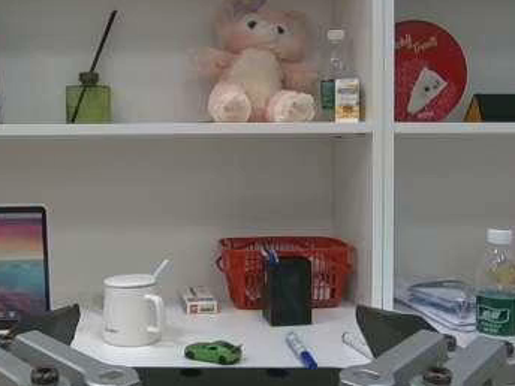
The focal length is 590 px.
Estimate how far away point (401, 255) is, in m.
1.270
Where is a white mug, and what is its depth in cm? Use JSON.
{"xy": [132, 305], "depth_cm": 87.9}
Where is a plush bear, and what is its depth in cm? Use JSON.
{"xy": [265, 80], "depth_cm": 111.1}
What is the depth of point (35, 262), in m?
0.922
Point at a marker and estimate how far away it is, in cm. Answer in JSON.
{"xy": [292, 338], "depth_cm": 88.8}
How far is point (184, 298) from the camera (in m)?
1.101
